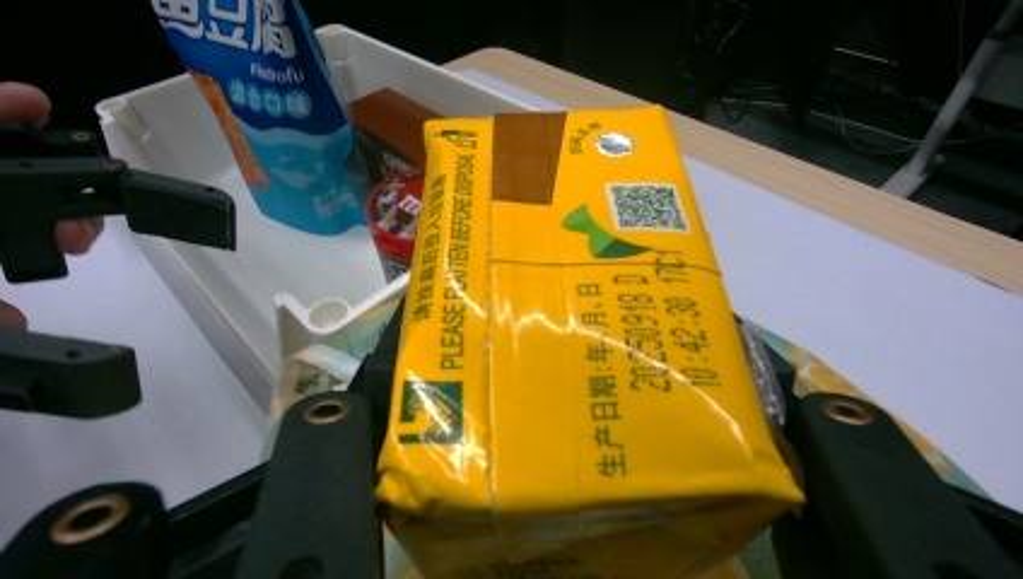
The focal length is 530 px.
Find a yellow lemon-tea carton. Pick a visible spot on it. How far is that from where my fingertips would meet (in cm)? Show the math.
Where the fingertips would meet: pixel (551, 319), depth ≈ 11.2 cm
Yellow lemon-tea carton: pixel (568, 326), depth ≈ 7.3 cm
Forward = object depth − fingertip depth = 7.3 − 11.2 = -3.9 cm
Right of the fingertips ≈ -0.1 cm
Down from the fingertips ≈ -0.1 cm
Straight-line distance = √(forward² + right² + down²) = √((-3.9)² + (-0.1)² + (-0.1)²) = 3.9 cm
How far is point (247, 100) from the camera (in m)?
0.31
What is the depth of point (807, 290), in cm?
31.9
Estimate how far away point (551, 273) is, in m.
0.08
